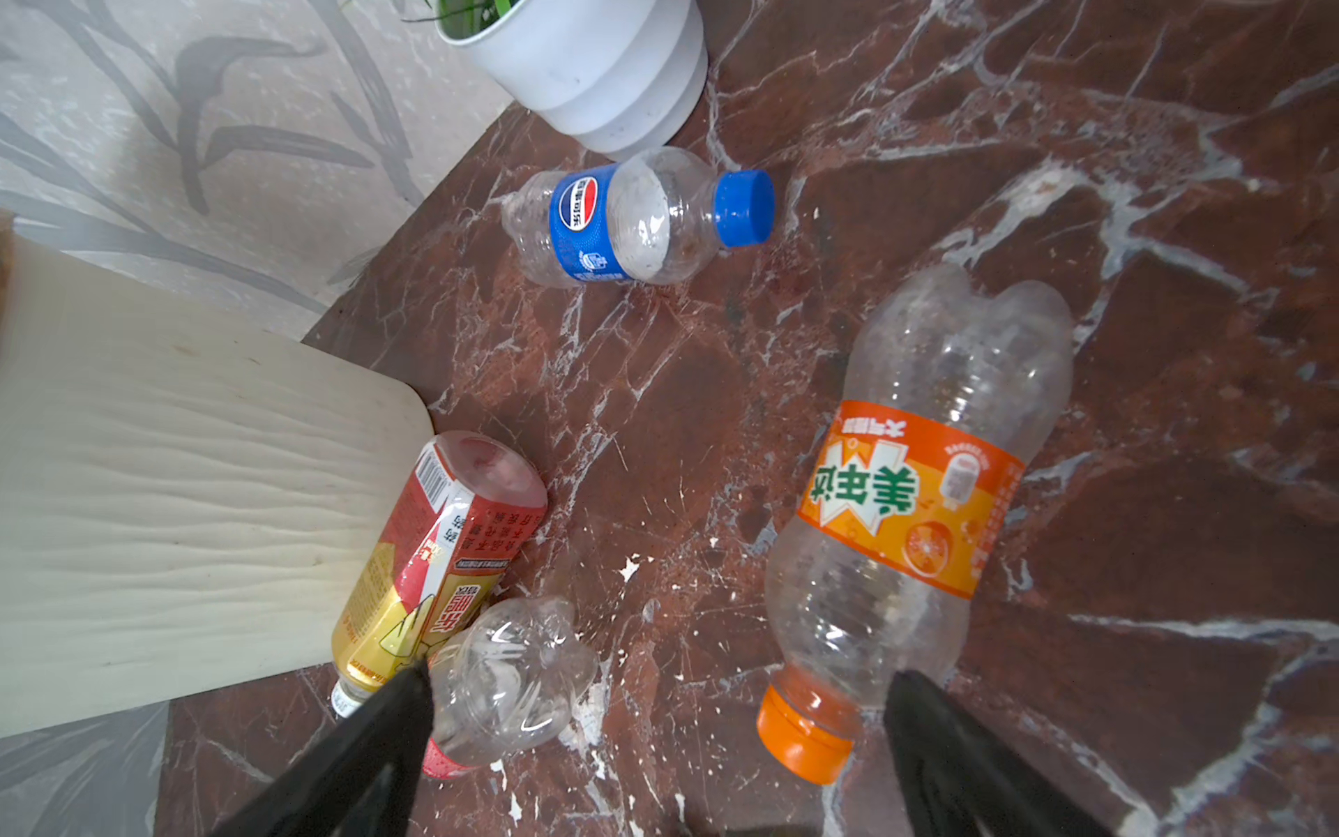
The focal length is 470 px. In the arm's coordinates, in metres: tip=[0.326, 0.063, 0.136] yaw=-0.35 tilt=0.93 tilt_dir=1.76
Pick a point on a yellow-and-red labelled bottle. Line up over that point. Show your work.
Yellow-and-red labelled bottle: pixel (471, 503)
Where the gripper would land: (780, 644)
Gap right in the image ~ -0.153 m
Gap up in the image ~ 0.054 m
Image right, in the arm's axes = (cos(yaw), sin(yaw)) = (cos(-0.35), sin(-0.35)) = (0.939, -0.343)
Image up, in the arm's axes = (-sin(yaw), cos(yaw)) = (0.343, 0.939)
Move = gap right * image right + gap up * image up = -0.153 * (0.939, -0.343) + 0.054 * (0.343, 0.939) = (-0.125, 0.103) m
Goal = tip + move = (0.326, 0.063) + (-0.125, 0.103) = (0.201, 0.166) m
Distance to move = sqrt((-0.125)**2 + 0.103**2) = 0.162 m
Already lined up (within 0.02 m)? 0.162 >= 0.02, so no
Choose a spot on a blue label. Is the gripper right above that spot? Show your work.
Blue label: pixel (579, 228)
Where the gripper would land: (780, 644)
Gap right in the image ~ -0.087 m
Gap up in the image ~ 0.182 m
Image right, in the arm's axes = (cos(yaw), sin(yaw)) = (cos(-0.35), sin(-0.35)) = (0.939, -0.343)
Image up, in the arm's axes = (-sin(yaw), cos(yaw)) = (0.343, 0.939)
Move = gap right * image right + gap up * image up = -0.087 * (0.939, -0.343) + 0.182 * (0.343, 0.939) = (-0.019, 0.201) m
Goal = tip + move = (0.326, 0.063) + (-0.019, 0.201) = (0.307, 0.264) m
Distance to move = sqrt((-0.019)**2 + 0.201**2) = 0.202 m
Lined up (within 0.02 m)? 0.202 >= 0.02, so no
